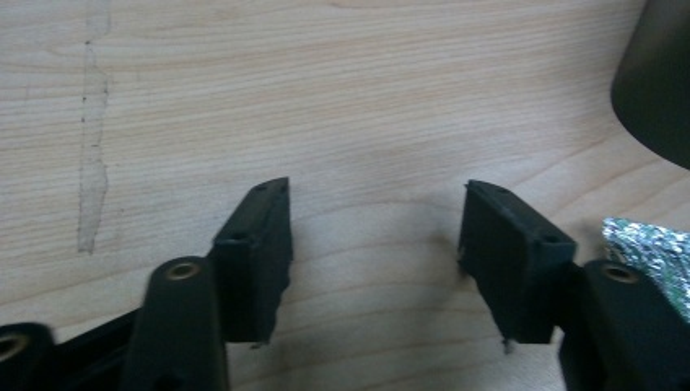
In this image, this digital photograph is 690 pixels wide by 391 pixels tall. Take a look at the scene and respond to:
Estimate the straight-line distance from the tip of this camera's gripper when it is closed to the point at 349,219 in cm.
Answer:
0.8

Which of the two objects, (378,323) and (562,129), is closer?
(378,323)

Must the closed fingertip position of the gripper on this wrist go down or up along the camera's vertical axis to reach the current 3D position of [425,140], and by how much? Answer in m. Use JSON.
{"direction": "up", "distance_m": 0.027}

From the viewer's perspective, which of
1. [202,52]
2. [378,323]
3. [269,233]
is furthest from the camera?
[202,52]

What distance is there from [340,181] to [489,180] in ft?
0.16

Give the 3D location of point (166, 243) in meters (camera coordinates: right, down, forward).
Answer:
(-0.055, 0.015, 0.108)

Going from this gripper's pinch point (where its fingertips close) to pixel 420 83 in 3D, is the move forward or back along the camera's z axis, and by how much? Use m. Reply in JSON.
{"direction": "forward", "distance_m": 0.023}

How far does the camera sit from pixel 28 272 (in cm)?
10.4

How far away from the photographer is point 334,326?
98mm

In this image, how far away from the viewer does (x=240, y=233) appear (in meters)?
0.07

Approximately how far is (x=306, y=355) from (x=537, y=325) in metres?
0.06

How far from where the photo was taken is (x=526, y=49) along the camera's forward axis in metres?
0.14

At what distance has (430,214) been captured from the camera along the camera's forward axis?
113 mm

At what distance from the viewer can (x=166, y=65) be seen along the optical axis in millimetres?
140

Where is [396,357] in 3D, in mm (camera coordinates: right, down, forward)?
(14, 43, 95)

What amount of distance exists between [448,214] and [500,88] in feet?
0.19

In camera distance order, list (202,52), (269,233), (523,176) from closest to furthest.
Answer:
(269,233) → (523,176) → (202,52)

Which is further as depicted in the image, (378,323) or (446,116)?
(446,116)

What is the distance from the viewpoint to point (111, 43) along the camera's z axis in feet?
0.48

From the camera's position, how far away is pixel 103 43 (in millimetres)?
145

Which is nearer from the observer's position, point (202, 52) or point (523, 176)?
point (523, 176)

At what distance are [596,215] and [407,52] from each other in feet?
0.30

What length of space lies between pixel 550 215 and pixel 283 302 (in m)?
0.09

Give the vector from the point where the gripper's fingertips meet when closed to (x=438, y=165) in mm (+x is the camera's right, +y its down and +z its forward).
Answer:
(22, -18, 7)

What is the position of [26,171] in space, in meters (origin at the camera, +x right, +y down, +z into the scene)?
(-0.108, -0.008, 0.119)

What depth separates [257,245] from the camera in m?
0.07

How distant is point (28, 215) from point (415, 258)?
123mm
